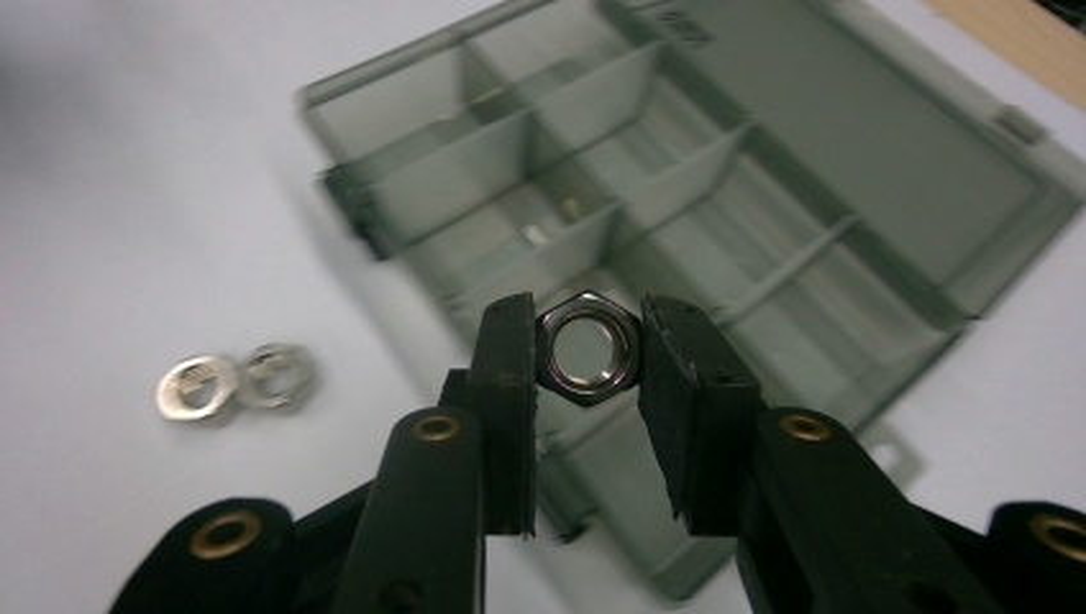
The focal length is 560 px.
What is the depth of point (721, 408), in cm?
6.8
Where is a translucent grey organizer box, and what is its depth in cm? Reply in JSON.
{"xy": [728, 154], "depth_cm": 20.5}
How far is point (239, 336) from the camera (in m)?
0.20
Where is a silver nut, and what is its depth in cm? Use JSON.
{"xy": [201, 377], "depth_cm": 18.4}
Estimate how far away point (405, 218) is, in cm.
19.8
